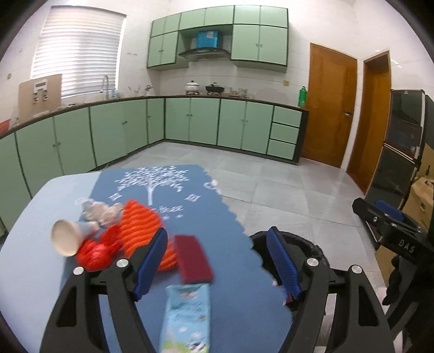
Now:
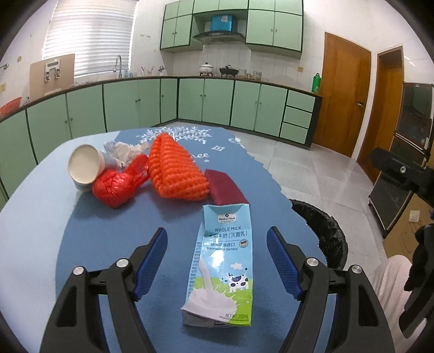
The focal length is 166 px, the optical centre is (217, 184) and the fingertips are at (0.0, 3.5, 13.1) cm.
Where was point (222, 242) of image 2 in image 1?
[185, 314]
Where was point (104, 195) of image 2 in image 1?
[86, 266]
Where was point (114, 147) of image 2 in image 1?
[90, 207]
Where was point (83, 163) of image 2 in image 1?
[63, 237]
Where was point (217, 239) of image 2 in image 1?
[181, 311]
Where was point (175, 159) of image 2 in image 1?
[143, 231]
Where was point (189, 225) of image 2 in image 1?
[159, 294]
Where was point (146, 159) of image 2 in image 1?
[118, 230]
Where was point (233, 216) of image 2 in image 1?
[194, 293]
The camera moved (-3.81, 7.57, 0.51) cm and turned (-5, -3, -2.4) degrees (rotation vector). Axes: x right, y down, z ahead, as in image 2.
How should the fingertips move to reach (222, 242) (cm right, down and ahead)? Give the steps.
Same point in image 1: (185, 314)
Lens distortion: too large to triangulate
Estimated depth ≈ 14.6 cm
Right of the camera ≈ 0.5 cm
Down from the camera ≈ 5.3 cm
From the fingertips = (right, down, depth) − fingertips = (0.5, 5.3, 14.6) − (0.0, 3.5, 13.1) = (0.5, 1.8, 1.5) cm
Between the fingers? no
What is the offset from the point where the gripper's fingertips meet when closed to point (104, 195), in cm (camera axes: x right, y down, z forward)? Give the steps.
Same point in image 1: (86, 266)
Lens distortion: too large to triangulate
Estimated depth ≈ 16.2 cm
Right of the camera ≈ -13.2 cm
Down from the camera ≈ 1.3 cm
From the fingertips = (right, down, depth) − fingertips = (-13.2, 1.3, 16.2) − (0.0, 3.5, 13.1) = (-13.2, -2.2, 3.1) cm
Between the fingers? no
